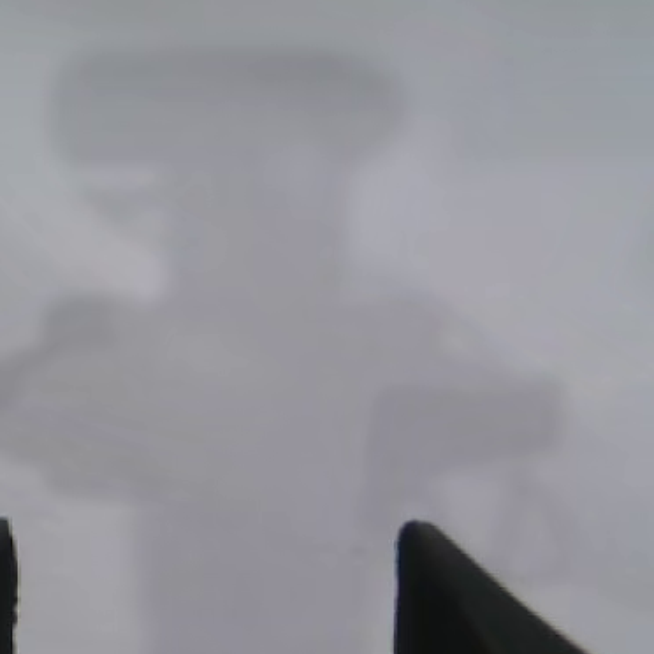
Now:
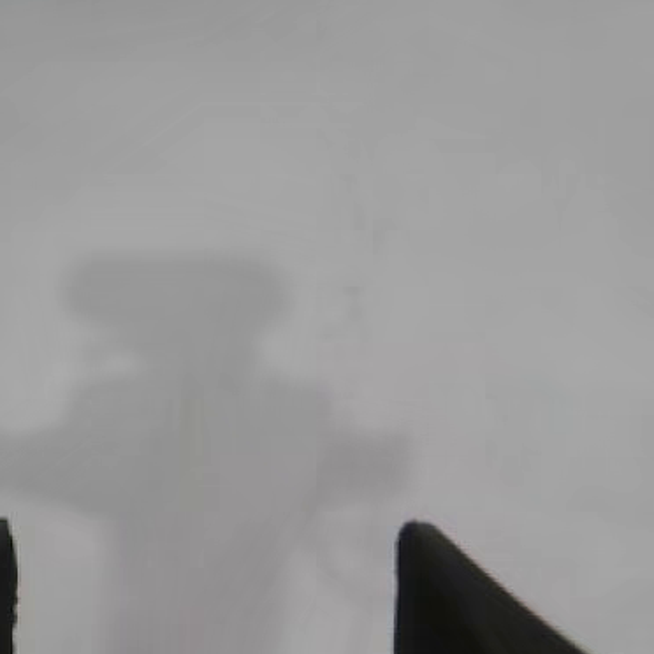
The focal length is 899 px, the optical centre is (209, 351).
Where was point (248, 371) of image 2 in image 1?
out of view
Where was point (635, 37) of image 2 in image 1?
out of view
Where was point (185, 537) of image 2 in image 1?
out of view
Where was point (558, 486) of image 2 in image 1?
out of view
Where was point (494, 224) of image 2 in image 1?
out of view
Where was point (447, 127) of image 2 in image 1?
out of view
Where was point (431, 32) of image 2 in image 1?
out of view
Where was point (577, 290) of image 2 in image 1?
out of view
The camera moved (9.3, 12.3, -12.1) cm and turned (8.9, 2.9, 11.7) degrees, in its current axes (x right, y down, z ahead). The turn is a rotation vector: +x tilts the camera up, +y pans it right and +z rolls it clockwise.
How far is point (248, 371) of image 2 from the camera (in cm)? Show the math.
In image 1: out of view, so can't triangulate
Depth by eye ≈ 39.5 cm
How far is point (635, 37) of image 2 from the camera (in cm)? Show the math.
In image 1: out of view, so can't triangulate
Depth by eye ≈ 41.0 cm
